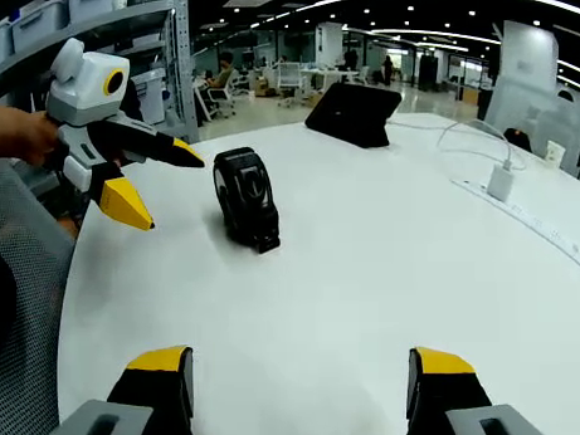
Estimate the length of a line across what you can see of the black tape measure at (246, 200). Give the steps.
True size ≈ 10.7 cm
Edge pixels: (234, 150), (259, 251)
Apparent size = √((259 - 234)² + (251 - 150)²) = 104 px
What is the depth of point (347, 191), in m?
0.367
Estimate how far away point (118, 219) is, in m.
0.150
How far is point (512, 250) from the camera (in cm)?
25.2
